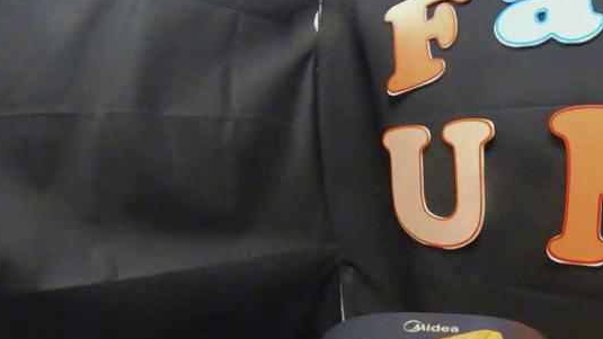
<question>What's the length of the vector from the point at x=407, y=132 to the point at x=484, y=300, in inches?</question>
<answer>18.4</answer>
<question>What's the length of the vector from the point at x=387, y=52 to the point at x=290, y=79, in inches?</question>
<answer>12.2</answer>
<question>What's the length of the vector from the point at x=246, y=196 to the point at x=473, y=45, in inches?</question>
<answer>26.4</answer>
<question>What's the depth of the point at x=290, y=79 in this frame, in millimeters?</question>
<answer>1067</answer>
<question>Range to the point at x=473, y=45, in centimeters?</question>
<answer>67.3</answer>
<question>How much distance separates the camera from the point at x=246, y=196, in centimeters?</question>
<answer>91.8</answer>
